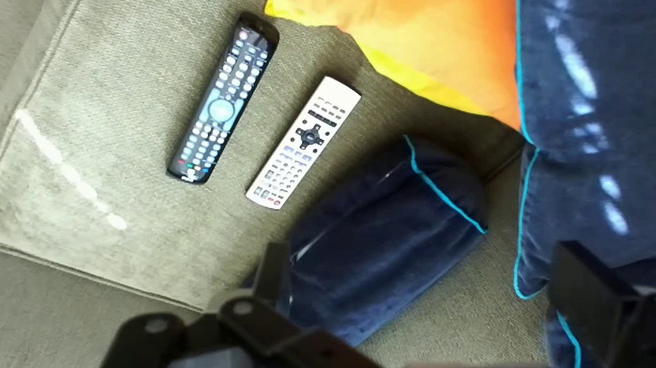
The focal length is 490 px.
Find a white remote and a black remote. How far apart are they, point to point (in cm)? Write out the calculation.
White remote: at (329, 106), depth ≈ 56.8 cm
Black remote: at (252, 44), depth ≈ 50.7 cm
Offset across the image ≈ 9.6 cm
Depth offset = 56.8 - 50.7 = 6.1 cm
Straight-line distance = √(offset across the image² + depth offset²) = √(9.6² + 6.1²) = 11.4 cm
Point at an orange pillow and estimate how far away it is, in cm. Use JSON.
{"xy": [421, 6], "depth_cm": 36.2}
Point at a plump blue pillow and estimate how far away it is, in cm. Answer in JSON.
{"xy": [636, 21], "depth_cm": 26.5}
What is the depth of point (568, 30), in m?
0.288
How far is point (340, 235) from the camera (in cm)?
59.4
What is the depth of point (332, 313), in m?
0.601
